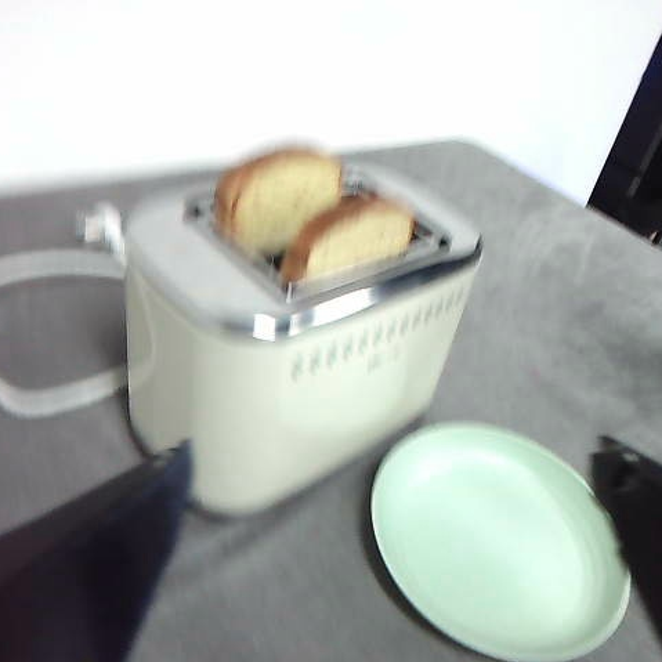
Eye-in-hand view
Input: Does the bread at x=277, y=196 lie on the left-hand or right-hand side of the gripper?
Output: left
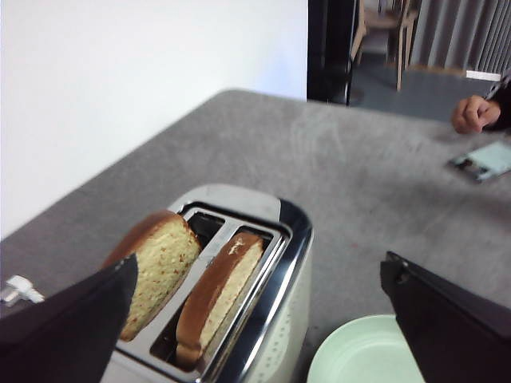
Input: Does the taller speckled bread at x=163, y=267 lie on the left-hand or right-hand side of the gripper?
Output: left
